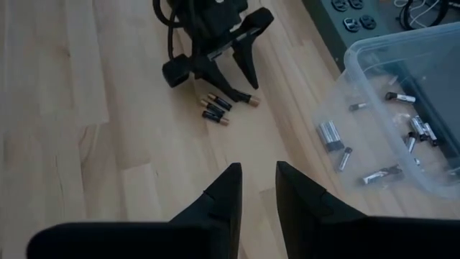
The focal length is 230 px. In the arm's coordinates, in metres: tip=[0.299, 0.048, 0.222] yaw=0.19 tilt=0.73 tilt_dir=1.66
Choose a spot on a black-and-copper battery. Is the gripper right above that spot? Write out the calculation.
Black-and-copper battery: pixel (405, 98)
Where the gripper would land: (224, 203)
Error right in the image ≈ 0.328 m
Error up in the image ≈ 0.188 m
Image right, in the arm's axes = (cos(yaw), sin(yaw)) = (cos(0.19), sin(0.19)) = (0.982, 0.189)
Image up, in the arm's axes = (-sin(yaw), cos(yaw)) = (-0.189, 0.982)
Move = error right · image right + error up · image up = 0.328 · (0.982, 0.189) + 0.188 · (-0.189, 0.982) = (0.287, 0.247) m
Goal = tip + move = (0.299, 0.048) + (0.287, 0.247) = (0.586, 0.295) m
Length of the move = √(0.287² + 0.247²) = 0.379 m
Lined up (within 0.02 m)? 0.379 ≥ 0.02, so no
